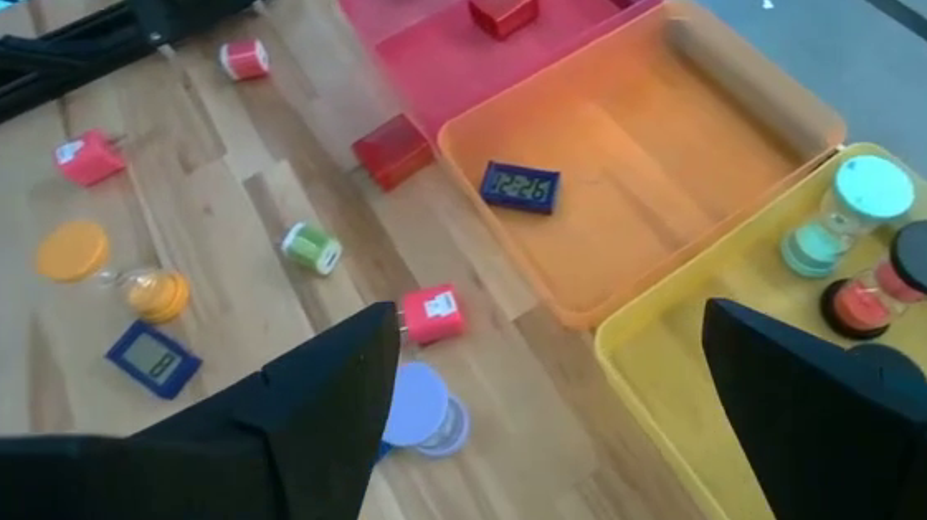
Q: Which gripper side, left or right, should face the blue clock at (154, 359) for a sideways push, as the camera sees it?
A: Left.
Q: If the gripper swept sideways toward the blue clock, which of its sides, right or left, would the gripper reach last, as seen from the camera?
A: Left.
